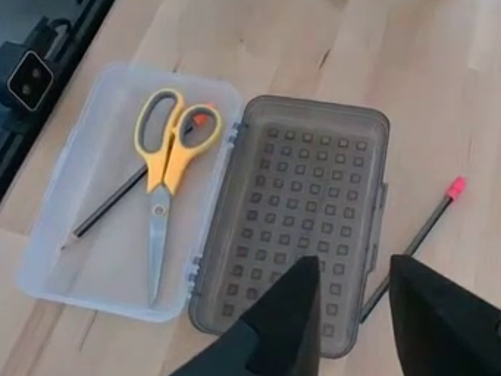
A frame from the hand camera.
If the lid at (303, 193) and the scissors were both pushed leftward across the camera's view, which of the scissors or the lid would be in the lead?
the scissors
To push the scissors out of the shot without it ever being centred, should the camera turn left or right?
right
